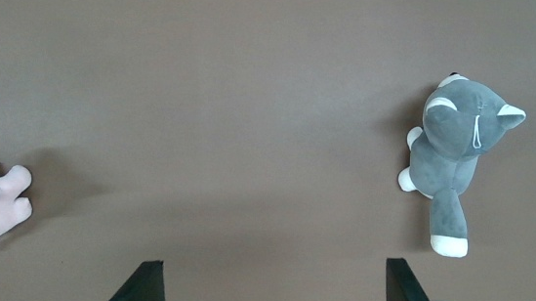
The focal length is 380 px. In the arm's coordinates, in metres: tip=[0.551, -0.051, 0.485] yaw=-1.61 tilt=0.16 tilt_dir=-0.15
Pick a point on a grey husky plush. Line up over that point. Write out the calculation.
Grey husky plush: at (468, 117)
Spot straight below the gripper: (286, 175)
Offset right in the image ≈ 0.249 m
Offset up in the image ≈ 0.084 m
Image right, in the arm's axes = (cos(yaw), sin(yaw)) = (cos(-1.61), sin(-1.61)) = (-0.039, -0.999)
Image up, in the arm's axes = (-sin(yaw), cos(yaw)) = (0.999, -0.039)
Move = offset right * image right + offset up * image up = 0.249 * (-0.039, -0.999) + 0.084 * (0.999, -0.039) = (0.074, -0.252) m
Target = tip + move = (0.551, -0.051) + (0.074, -0.252) = (0.625, -0.303) m
Distance to move = sqrt(0.074^2 + (-0.252)^2) = 0.263 m
Lined up before moving (within 0.02 m)? 0.263 >= 0.02, so no
